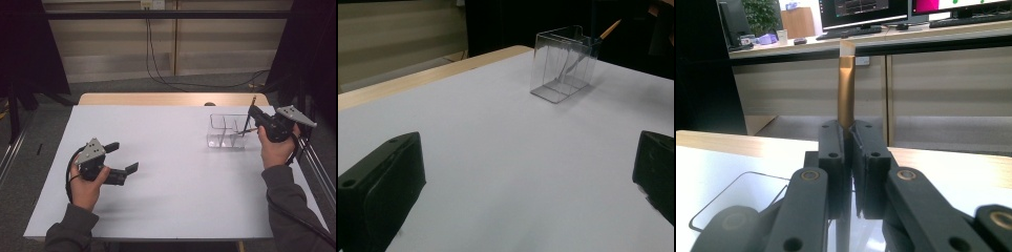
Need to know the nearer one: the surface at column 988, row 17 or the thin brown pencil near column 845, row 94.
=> thin brown pencil near column 845, row 94
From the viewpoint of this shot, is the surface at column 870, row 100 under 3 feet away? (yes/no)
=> No.
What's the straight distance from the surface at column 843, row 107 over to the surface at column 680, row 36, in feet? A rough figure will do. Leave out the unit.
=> 5
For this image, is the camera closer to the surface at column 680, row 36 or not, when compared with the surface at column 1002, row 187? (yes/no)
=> No.
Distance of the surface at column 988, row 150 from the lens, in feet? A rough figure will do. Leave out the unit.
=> 5
